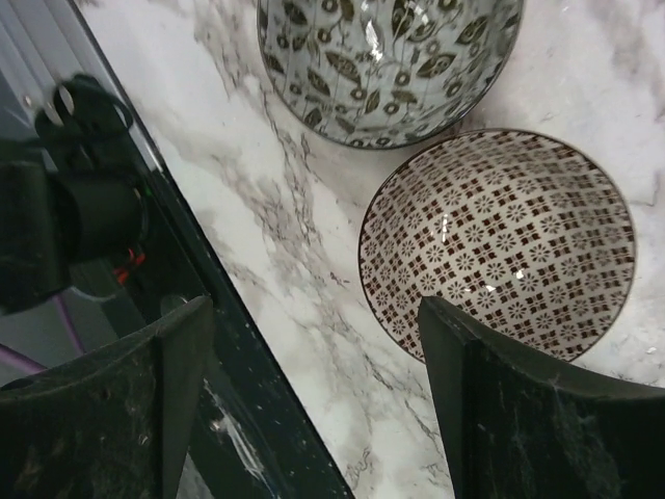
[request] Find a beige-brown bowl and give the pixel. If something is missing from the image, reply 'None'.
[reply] <499, 244>
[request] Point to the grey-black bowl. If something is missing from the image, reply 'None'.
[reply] <390, 62>
